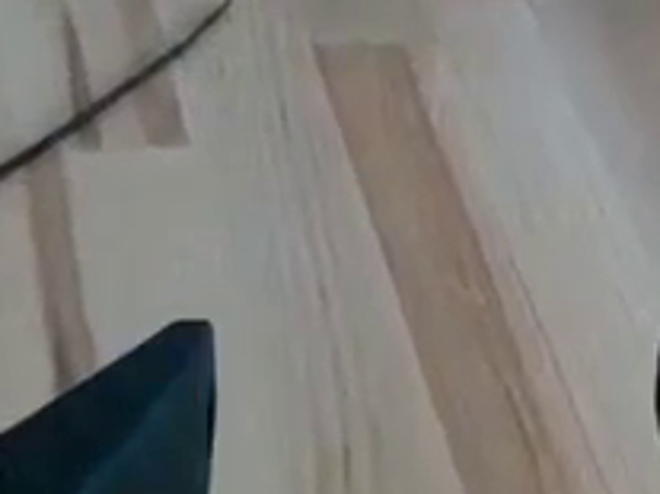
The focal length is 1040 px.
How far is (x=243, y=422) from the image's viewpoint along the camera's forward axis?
23.5 cm

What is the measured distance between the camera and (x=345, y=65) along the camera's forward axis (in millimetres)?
303

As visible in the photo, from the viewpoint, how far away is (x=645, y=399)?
0.897 ft

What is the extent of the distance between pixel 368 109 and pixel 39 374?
0.400 ft

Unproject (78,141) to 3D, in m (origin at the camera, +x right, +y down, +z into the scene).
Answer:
(-0.063, -0.027, 0.260)

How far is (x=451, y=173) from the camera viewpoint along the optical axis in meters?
0.294

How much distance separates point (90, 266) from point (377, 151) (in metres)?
0.089

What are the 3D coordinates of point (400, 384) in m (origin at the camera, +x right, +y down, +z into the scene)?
(0.017, 0.033, 0.253)

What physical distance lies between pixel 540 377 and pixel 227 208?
9.1cm

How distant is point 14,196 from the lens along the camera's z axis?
0.246 metres

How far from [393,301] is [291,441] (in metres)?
0.048

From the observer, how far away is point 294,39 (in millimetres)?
301

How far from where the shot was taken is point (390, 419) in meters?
0.247

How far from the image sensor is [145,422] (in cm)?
8.1

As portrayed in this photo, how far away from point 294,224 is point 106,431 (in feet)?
0.624

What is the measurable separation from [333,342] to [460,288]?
0.042m

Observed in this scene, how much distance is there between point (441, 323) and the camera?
0.266 metres

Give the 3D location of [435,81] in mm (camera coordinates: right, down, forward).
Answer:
(32, -50, 311)
